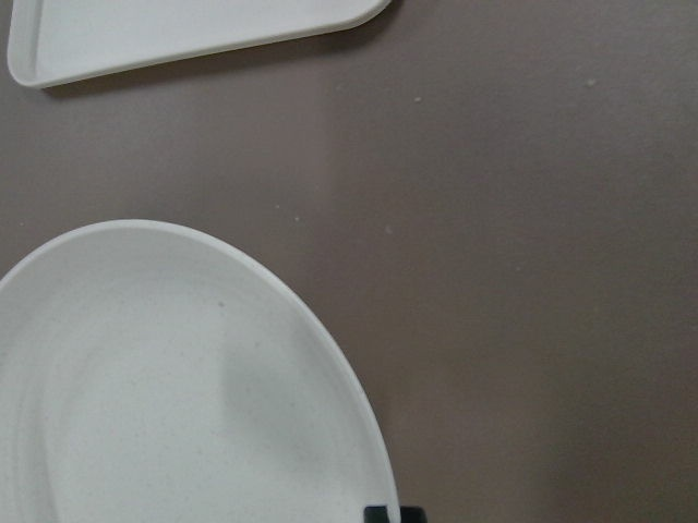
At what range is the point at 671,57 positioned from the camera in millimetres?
212

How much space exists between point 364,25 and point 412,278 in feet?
0.46

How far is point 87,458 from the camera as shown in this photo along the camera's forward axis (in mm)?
212

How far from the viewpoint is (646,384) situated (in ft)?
0.66

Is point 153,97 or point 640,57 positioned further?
point 153,97

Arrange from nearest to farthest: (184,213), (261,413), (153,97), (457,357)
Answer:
(261,413) < (457,357) < (184,213) < (153,97)

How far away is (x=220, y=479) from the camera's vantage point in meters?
0.19

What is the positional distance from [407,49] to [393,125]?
0.04m

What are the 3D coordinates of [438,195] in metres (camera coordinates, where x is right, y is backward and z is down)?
(0.043, -0.244, -0.031)

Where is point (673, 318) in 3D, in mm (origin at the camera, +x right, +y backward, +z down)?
(129, -201, 23)

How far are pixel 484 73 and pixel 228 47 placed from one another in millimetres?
151

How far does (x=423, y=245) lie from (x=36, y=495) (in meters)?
0.20

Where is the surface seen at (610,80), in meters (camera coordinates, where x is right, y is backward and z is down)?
(0.114, -0.220, -0.079)

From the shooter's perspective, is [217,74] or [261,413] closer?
[261,413]

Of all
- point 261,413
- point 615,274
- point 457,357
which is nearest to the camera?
point 261,413

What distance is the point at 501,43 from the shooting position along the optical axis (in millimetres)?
241

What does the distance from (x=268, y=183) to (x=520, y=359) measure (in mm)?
161

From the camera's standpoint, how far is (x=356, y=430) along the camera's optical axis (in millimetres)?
178

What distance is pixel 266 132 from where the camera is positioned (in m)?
0.29

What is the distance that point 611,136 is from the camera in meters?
0.22

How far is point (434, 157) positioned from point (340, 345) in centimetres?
10.5

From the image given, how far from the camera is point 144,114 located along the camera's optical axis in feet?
1.07

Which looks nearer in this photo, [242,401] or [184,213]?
[242,401]
